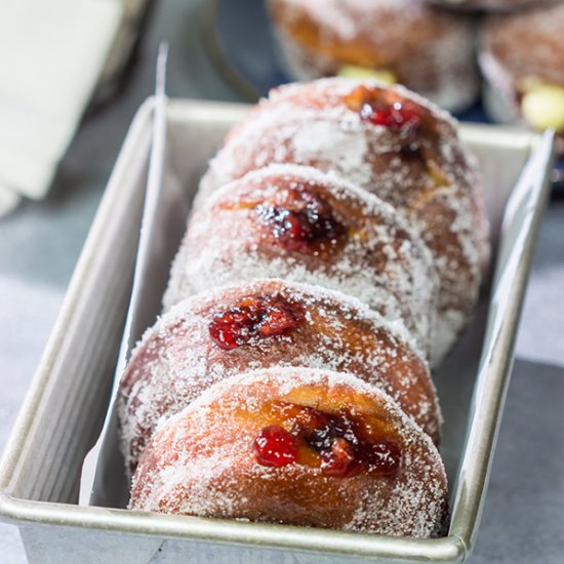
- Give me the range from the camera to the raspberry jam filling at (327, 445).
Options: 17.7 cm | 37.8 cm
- 37.8 cm
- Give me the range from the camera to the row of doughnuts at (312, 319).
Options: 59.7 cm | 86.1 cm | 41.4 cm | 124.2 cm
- 41.4 cm
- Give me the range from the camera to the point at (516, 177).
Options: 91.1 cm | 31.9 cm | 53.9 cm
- 53.9 cm
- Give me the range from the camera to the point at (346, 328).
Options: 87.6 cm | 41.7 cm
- 41.7 cm
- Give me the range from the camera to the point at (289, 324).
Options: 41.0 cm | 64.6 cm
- 41.0 cm
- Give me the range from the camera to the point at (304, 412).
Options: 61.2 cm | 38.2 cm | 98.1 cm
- 38.2 cm
